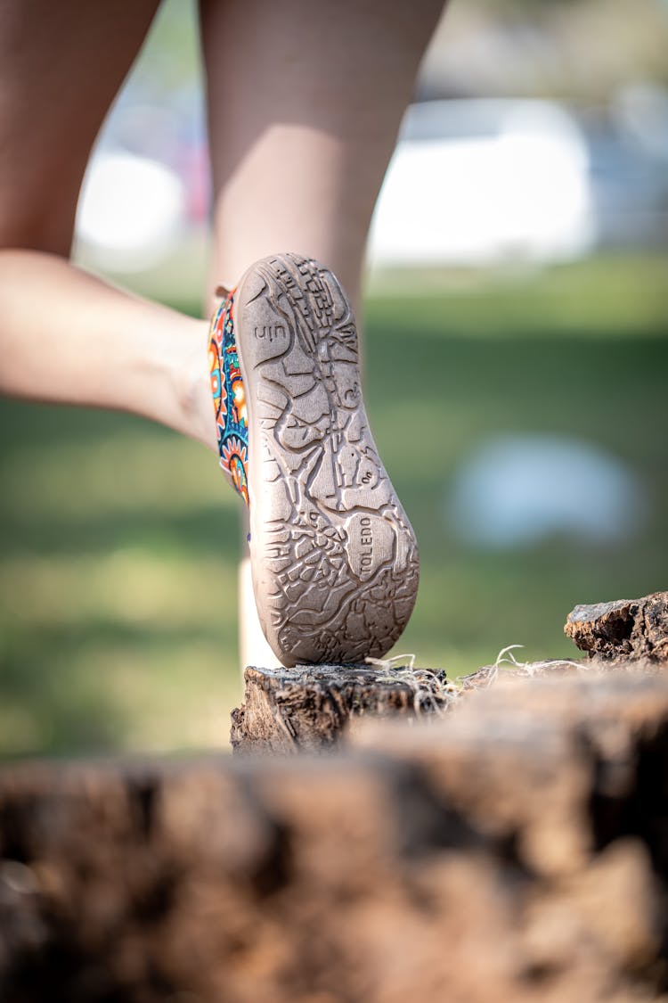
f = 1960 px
Which is the closer of the two, the tree stump near [329, 703] or pixel [38, 859]? Answer in a sentence.

Between the tree stump near [329, 703] and pixel [38, 859], the lens is nearest to pixel [38, 859].

In this picture, how far from the camera is pixel [92, 803] (cm)? Tell me briefly.

Pixel [92, 803] lies at roughly 81.1 centimeters from the camera.

The shoe near [308, 467] is less than 200 centimeters from camera, true? True or false?

True

how far the shoe near [308, 467] from the tree stump near [329, 703]
Measure in cm. Answer in a sentence.

Measured point to point, the shoe near [308, 467] and the tree stump near [329, 703] are 15.1 centimeters apart.

Where along the depth axis is pixel [349, 437], counting from the camera (cm)? Answer in a sentence.

From where the picture was taken, pixel [349, 437] is about 117.2 centimeters away.

Pixel [294, 425] — depth (cm)? Use a full sentence.

The distance from the camera to pixel [294, 425] comes out to 116.0 centimeters.

Let me check the distance from pixel [349, 437] to pixel [38, 859]. Measure in cm. Answer in a sentence.

The vector from pixel [349, 437] to pixel [38, 859] has a length of 42.0 centimeters.

